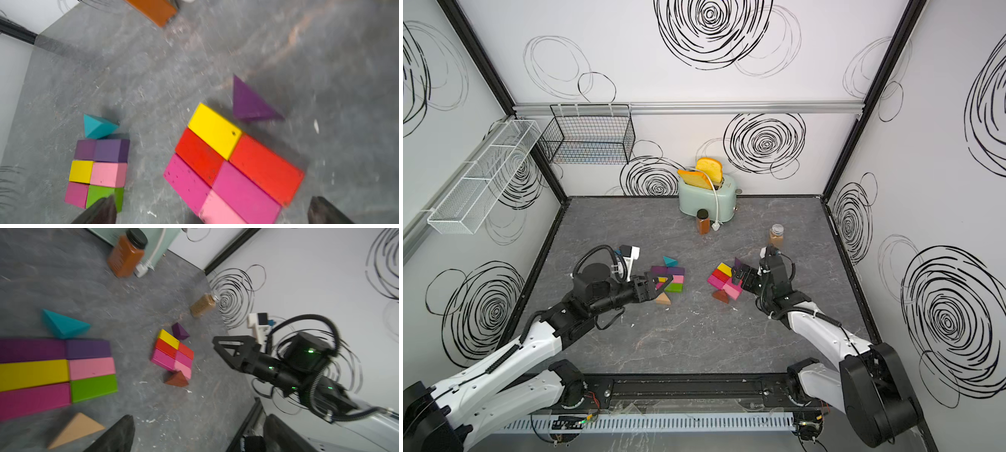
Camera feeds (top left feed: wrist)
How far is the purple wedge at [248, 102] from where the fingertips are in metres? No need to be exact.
0.10 metres.
